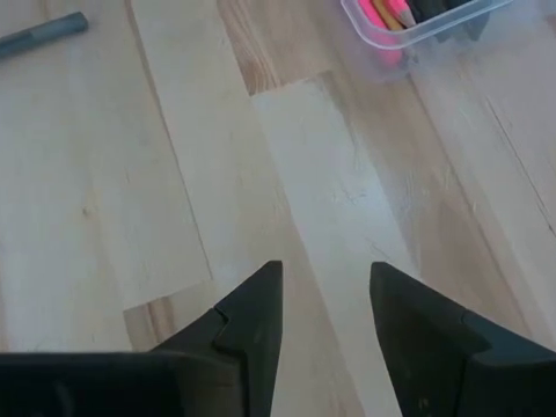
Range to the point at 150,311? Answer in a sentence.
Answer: From where the picture was taken, the point at 150,311 is about 6.8 inches away.
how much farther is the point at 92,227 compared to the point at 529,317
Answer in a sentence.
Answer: Subtracting the depth of the point at 529,317 from that of the point at 92,227 gives 1.0 inches.
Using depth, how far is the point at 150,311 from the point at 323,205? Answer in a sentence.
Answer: In the real scene, the point at 150,311 and the point at 323,205 are separated by 3.6 inches, point to point.
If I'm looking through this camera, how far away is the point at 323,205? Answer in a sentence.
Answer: The point at 323,205 lies at roughly 6.9 inches from the camera.
